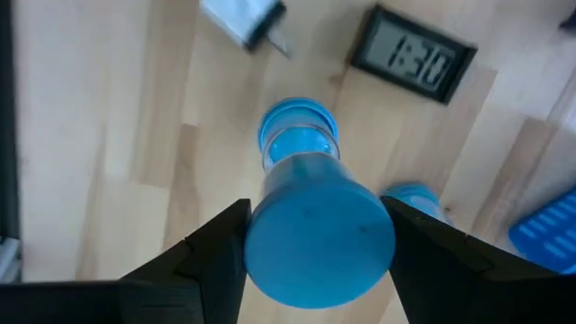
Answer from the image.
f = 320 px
<question>How far would I have to move to get from the small white plug block at <242, 11> to the black rectangular digital clock at <412, 54> in a straight line?
A: 0.433 m
B: 0.261 m
C: 0.157 m
D: 0.095 m</question>
<answer>D: 0.095 m</answer>
<question>Pixel <570, 230> or the small white plug block at <242, 11>, which one's closer?
A: the small white plug block at <242, 11>
B: pixel <570, 230></question>
<answer>A: the small white plug block at <242, 11></answer>
<question>How far is pixel <373, 167> located from pixel <570, 230>?
A: 0.026 m
B: 0.056 m
C: 0.123 m</question>
<answer>C: 0.123 m</answer>
<question>Which lies at a shorter distance from the camera: pixel <199, 142> or the black rectangular digital clock at <412, 54>?
A: the black rectangular digital clock at <412, 54>
B: pixel <199, 142></question>
<answer>A: the black rectangular digital clock at <412, 54></answer>
<question>distance camera pixel <23, 124>
A: 0.057 m
B: 0.356 m
C: 0.105 m
D: 0.194 m</question>
<answer>D: 0.194 m</answer>
<question>Estimate the real-world distance between pixel <289, 296> and pixel <285, 90>.
A: 0.223 m
B: 0.073 m
C: 0.127 m
D: 0.041 m</question>
<answer>C: 0.127 m</answer>
<question>Depth of pixel <285, 90> from the viewer?
A: 0.045 m
B: 0.072 m
C: 0.117 m
D: 0.189 m</question>
<answer>D: 0.189 m</answer>
<question>If I'm looking through this camera, how far away is pixel <373, 167>?
A: 0.208 m
B: 0.381 m
C: 1.274 m
D: 0.696 m</question>
<answer>A: 0.208 m</answer>
